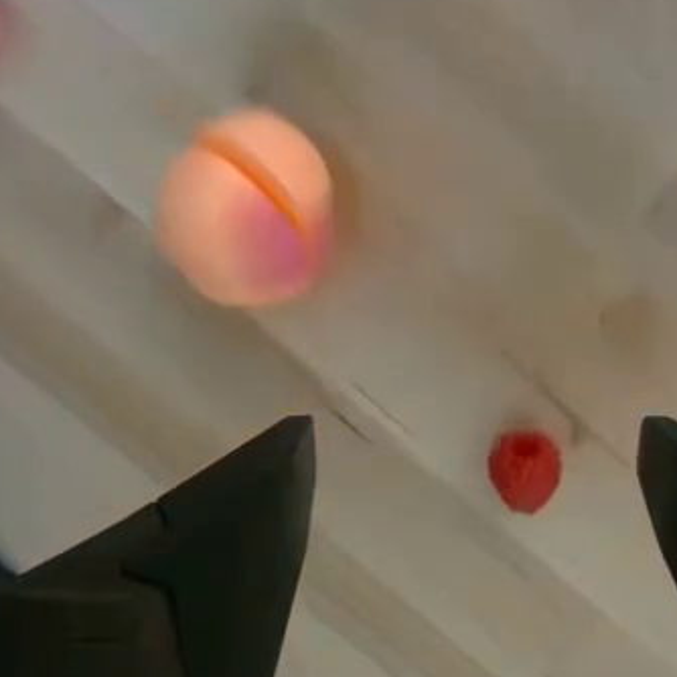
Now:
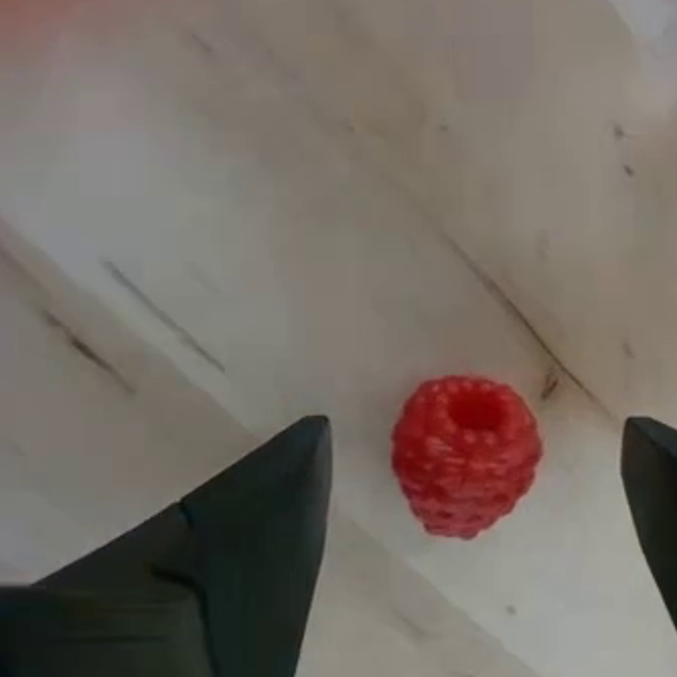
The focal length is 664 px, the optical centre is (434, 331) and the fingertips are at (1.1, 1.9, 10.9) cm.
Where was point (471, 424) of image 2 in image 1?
[521, 453]
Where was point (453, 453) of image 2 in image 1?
[514, 468]
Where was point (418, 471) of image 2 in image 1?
[500, 478]
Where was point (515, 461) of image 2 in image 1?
[544, 467]
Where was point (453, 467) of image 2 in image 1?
[515, 476]
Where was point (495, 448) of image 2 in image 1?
[532, 461]
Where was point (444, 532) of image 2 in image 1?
[518, 510]
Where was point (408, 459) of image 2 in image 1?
[494, 472]
